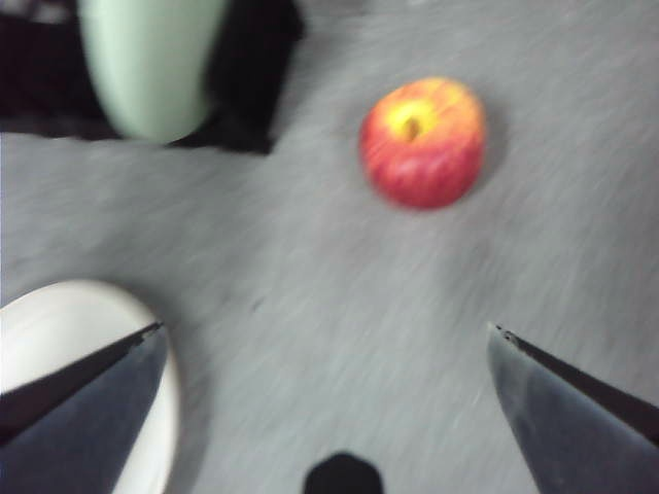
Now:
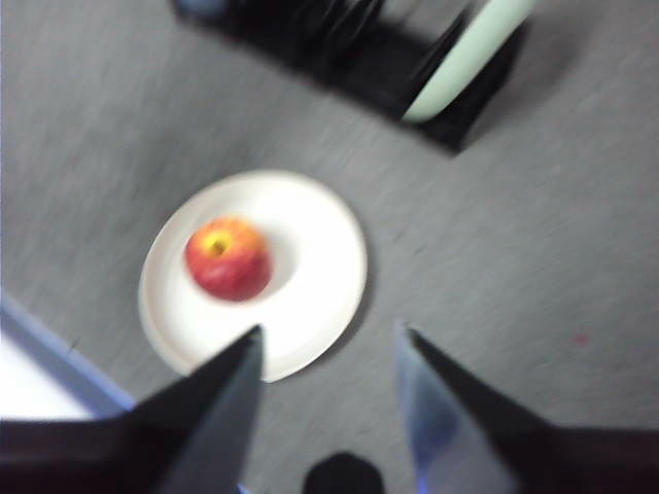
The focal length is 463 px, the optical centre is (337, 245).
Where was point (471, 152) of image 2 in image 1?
[289, 138]
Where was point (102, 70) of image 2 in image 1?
out of view
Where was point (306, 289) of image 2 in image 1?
hidden
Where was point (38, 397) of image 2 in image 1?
out of view
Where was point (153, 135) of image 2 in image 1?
out of view
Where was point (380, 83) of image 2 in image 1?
hidden
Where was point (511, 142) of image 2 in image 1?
[336, 101]
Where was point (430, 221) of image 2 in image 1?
[261, 260]
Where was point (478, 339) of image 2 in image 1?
[361, 413]
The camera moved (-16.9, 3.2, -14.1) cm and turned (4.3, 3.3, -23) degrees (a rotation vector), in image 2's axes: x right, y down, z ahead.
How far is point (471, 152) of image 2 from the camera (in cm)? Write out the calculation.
Match in image 1: (289, 138)
Lens distortion: small
With the camera's turn undone = (289, 138) rotated by (-4.3, -3.3, 23) degrees = (302, 157)
Parallax in x = 302 − 471 = -169 px
Pixels from centre = 302 − 337 = -35 px
Depth = (focal length × move right − pixels from centre × move ahead) / parallax = (463 × (-16.9) − (-35) × (-14.1)) / (-169) = (-7824.7 − 493.5) / (-169) = -8318.2 / (-169) = 49.2 cm
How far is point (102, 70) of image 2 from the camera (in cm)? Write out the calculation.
Match in image 1: out of view, so can't triangulate
Depth by eye ≈ 57.2 cm
